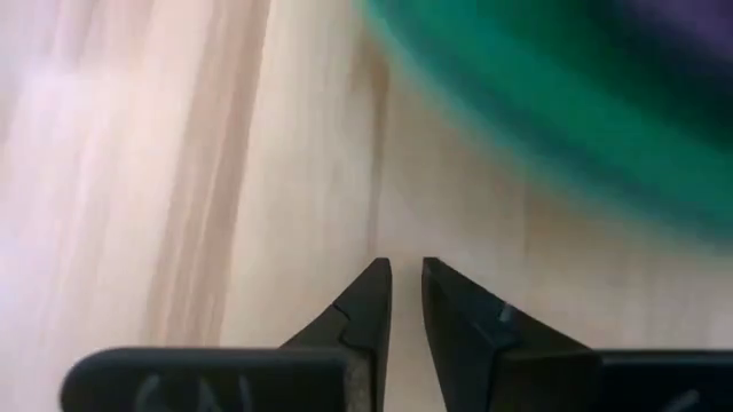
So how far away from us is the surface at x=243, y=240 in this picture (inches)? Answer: about 4.9 in
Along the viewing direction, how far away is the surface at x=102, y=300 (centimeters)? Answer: about 12.4 cm
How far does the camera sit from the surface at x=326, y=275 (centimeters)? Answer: about 11.9 cm
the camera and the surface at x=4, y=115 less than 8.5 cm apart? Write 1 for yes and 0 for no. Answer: 0
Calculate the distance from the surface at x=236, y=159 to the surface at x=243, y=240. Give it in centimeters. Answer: about 2.9 cm
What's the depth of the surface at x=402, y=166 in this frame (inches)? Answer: about 4.8 in
